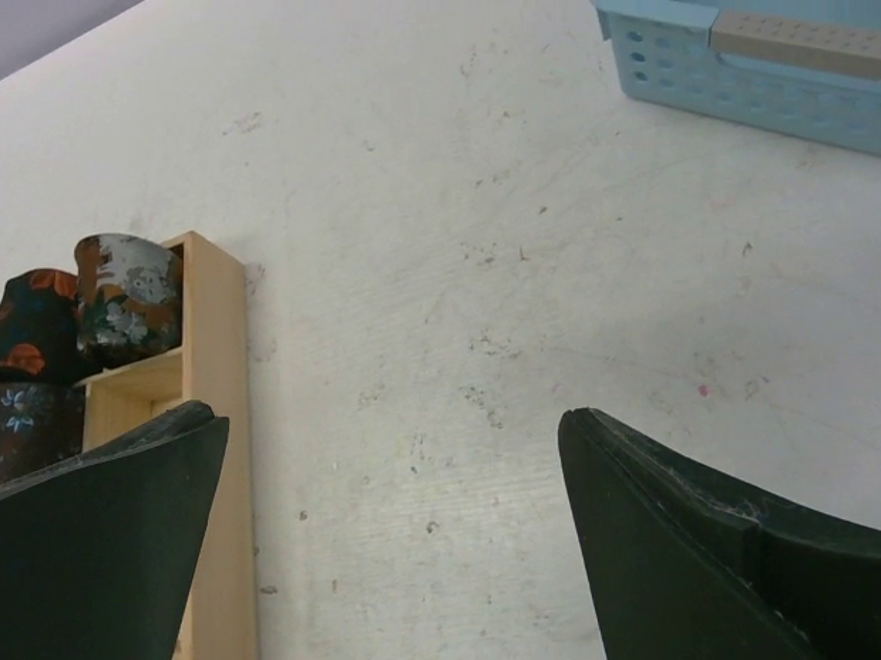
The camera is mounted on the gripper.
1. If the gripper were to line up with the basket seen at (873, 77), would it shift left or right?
right
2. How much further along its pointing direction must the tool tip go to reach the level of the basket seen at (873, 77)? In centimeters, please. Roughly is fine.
15 centimeters
